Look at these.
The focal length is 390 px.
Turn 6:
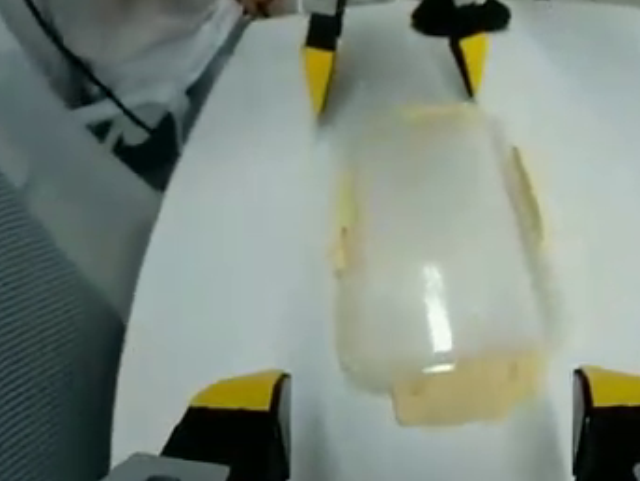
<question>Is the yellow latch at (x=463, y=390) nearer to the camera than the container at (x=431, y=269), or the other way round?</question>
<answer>The yellow latch</answer>
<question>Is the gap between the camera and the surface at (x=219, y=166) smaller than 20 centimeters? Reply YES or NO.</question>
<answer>NO</answer>
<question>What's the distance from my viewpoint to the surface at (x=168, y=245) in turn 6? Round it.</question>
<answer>Around 25 centimeters</answer>
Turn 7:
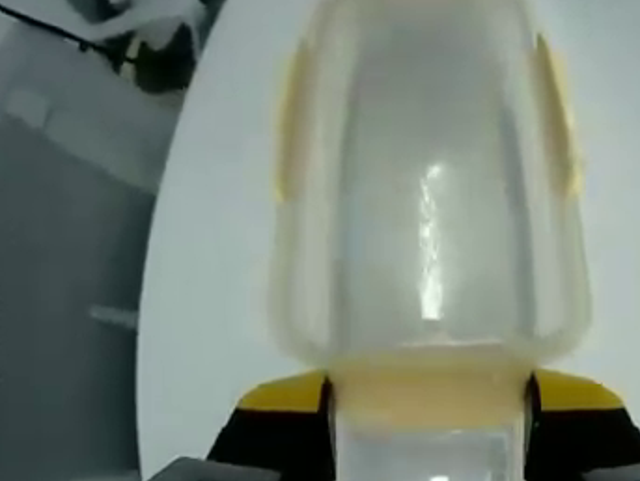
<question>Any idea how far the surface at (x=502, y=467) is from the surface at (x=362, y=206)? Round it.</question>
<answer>Around 16 centimeters</answer>
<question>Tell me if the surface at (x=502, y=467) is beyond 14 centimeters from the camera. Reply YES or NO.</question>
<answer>YES</answer>
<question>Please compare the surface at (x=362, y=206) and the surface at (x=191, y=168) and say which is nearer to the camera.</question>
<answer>The surface at (x=362, y=206)</answer>
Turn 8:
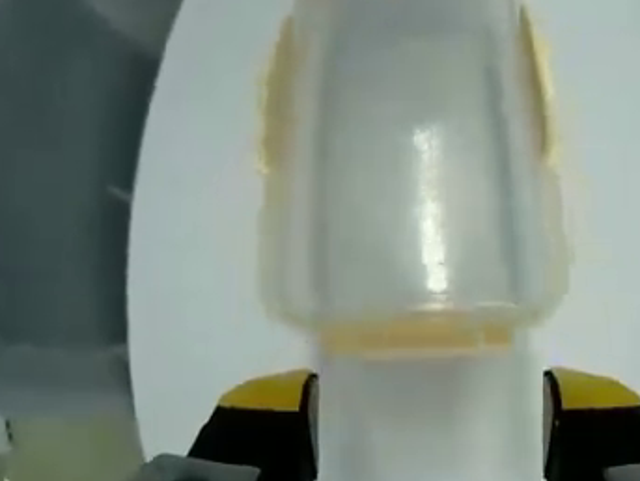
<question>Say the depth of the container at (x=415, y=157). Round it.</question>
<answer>Around 20 centimeters</answer>
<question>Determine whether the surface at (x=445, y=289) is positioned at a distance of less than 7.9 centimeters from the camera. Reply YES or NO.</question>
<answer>NO</answer>
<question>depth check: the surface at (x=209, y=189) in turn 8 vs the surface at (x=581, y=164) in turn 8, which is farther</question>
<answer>The surface at (x=209, y=189) in turn 8</answer>
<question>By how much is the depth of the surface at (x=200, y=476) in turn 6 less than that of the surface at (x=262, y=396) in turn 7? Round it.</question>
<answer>3 centimeters</answer>
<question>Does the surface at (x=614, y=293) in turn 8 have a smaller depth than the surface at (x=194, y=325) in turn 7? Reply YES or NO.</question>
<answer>YES</answer>
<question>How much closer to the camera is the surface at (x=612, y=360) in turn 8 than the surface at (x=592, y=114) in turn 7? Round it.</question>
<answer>5 centimeters</answer>
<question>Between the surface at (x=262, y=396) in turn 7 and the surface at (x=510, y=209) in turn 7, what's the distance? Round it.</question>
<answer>Around 13 centimeters</answer>
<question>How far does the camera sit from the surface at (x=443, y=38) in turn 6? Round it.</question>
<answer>Around 33 centimeters</answer>
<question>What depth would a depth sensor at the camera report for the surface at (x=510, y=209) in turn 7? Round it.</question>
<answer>Around 16 centimeters</answer>
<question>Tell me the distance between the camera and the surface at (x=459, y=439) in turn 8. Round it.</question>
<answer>Around 17 centimeters</answer>
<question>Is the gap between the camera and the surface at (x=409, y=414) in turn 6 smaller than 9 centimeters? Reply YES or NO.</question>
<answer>NO</answer>
